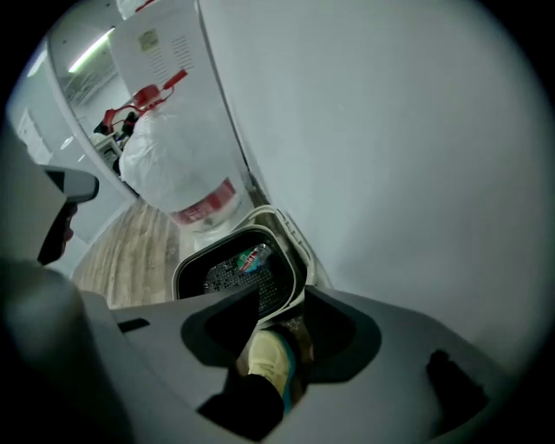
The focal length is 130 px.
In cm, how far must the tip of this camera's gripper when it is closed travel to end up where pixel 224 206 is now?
27.5

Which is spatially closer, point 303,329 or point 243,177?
point 303,329

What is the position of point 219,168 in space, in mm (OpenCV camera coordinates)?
(-141, -125, 279)

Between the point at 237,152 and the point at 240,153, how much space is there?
0.68 inches

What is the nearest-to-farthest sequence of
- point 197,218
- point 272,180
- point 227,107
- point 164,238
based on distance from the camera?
point 272,180
point 197,218
point 227,107
point 164,238

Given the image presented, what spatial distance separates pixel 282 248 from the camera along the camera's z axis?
24.4 centimetres

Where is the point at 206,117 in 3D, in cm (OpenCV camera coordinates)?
(-16.3, -23.2, 22.3)

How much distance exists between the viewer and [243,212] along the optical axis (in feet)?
1.28

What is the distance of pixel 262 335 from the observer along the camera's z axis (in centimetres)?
26.2

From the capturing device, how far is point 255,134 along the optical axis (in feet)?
0.72

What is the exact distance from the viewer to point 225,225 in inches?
13.93

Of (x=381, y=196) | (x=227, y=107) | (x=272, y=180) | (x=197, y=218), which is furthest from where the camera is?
(x=227, y=107)

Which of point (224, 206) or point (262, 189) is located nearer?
point (224, 206)

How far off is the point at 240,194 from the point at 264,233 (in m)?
0.17

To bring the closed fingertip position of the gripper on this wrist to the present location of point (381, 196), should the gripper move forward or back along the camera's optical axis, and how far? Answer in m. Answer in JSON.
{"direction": "back", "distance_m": 0.042}

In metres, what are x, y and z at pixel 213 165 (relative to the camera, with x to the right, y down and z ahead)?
(-0.149, -0.128, 0.262)

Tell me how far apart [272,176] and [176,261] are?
55.7 cm

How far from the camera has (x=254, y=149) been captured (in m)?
0.28

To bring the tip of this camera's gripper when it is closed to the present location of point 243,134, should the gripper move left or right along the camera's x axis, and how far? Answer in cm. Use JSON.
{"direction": "left", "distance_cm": 9.6}

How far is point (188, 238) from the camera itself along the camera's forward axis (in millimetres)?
536

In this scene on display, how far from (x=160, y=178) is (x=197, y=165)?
0.260 ft

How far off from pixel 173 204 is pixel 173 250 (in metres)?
0.40

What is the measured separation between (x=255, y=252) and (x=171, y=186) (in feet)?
0.80

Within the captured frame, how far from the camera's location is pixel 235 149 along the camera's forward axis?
0.49 meters

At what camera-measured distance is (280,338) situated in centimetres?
25.8

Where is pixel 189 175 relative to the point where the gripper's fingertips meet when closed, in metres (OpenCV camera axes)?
(-0.181, -0.149, 0.125)

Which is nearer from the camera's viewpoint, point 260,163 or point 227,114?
point 260,163
